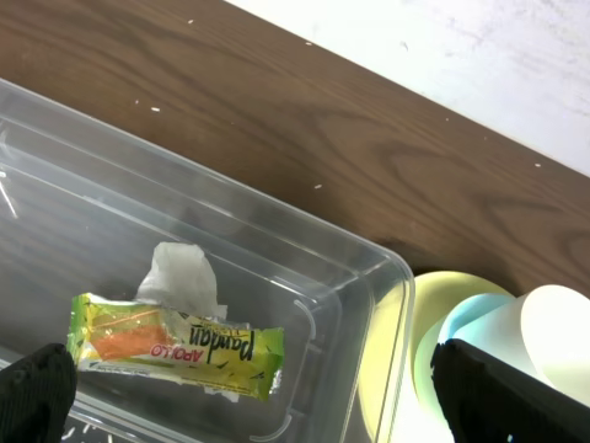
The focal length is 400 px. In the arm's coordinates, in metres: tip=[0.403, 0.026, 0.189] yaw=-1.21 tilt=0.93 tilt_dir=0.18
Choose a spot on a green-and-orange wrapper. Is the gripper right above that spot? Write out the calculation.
Green-and-orange wrapper: at (132, 337)
Where the gripper would land: (179, 394)
Offset right in the picture ≈ -0.034 m
Offset up in the picture ≈ 0.030 m
Picture right, in the arm's axes = (cos(yaw), sin(yaw)) = (cos(-1.21), sin(-1.21)) = (0.353, -0.936)
Picture up, in the arm's axes = (-sin(yaw), cos(yaw)) = (0.936, 0.353)
Move = offset right × picture right + offset up × picture up = -0.034 × (0.353, -0.936) + 0.030 × (0.936, 0.353) = (0.016, 0.042) m
Goal = tip + move = (0.403, 0.026) + (0.016, 0.042) = (0.419, 0.068) m
Distance to move = √(0.016² + 0.042²) = 0.045 m
Lined up (within 0.02 m)? 0.045 ≥ 0.02, so no
